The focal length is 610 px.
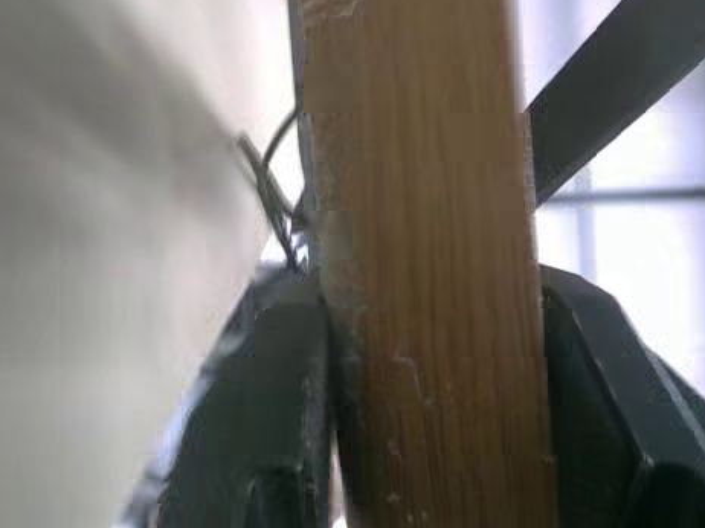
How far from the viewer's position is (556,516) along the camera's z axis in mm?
72

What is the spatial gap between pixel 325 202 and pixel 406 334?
0.060 feet

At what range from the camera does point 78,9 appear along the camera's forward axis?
17.1 cm

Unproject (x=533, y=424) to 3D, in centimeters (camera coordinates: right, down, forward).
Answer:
(2.1, 1.9, 7.0)

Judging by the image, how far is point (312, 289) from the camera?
0.273ft

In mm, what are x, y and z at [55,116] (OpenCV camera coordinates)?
(-80, -40, 160)

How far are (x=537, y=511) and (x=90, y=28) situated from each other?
17.7 centimetres

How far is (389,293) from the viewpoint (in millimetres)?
70

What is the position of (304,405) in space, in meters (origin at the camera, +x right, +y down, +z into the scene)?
(-0.005, 0.015, 0.064)

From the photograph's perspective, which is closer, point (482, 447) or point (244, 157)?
point (482, 447)

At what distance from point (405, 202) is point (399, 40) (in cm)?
1.9

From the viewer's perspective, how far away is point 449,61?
67 mm

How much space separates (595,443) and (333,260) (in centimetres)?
3.5

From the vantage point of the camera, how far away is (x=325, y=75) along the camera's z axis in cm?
6.9

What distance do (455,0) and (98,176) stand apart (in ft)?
0.478

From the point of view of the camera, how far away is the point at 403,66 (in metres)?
0.068

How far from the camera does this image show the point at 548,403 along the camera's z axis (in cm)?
7.1

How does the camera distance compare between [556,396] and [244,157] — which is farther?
[244,157]

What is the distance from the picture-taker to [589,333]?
69 mm

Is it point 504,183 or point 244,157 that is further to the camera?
point 244,157
